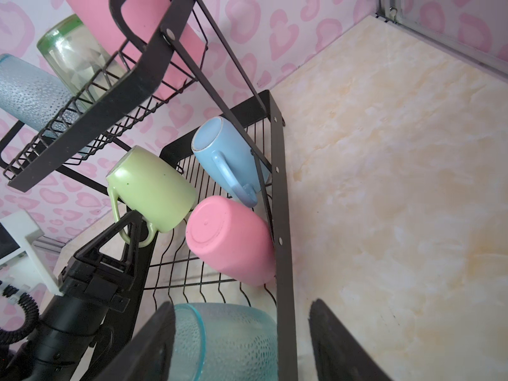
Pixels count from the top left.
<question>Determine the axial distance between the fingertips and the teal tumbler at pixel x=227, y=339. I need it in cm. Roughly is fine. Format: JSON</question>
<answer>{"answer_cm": 3}</answer>
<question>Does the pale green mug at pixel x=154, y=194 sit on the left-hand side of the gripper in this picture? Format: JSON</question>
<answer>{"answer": true}</answer>
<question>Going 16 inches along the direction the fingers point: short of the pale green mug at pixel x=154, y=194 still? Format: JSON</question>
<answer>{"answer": false}</answer>
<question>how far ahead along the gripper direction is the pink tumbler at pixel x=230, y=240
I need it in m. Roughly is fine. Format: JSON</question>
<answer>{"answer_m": 0.10}</answer>
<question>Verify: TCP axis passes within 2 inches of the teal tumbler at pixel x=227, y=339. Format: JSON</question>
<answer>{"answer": false}</answer>
